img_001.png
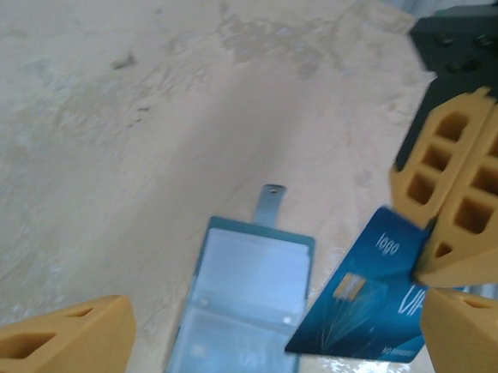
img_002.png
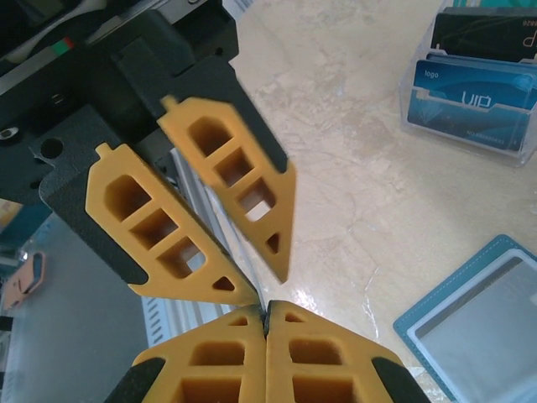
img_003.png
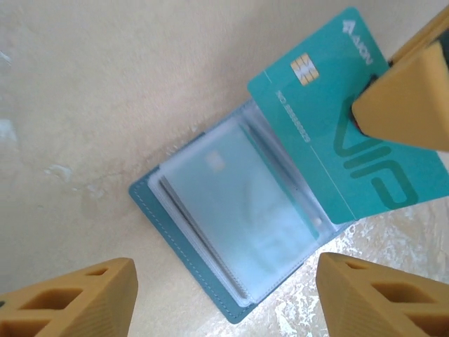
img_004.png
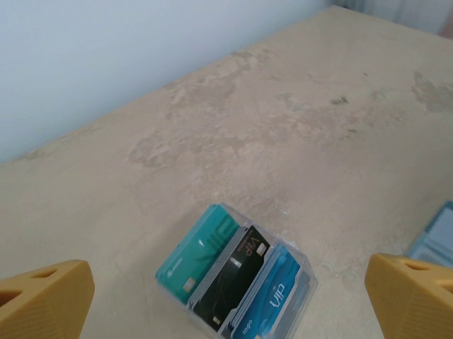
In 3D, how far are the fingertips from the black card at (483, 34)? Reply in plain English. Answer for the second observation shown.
Distance from the fingertips to the black card at (483, 34): 27.0 cm.
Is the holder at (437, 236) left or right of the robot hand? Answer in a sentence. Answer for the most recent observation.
To grasp the holder at (437, 236), the jaws have to slide right.
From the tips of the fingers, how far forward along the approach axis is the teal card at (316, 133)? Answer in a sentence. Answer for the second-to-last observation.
Projected onto the approach axis, the distance from the fingertips to the teal card at (316, 133) comes to 5.0 cm.
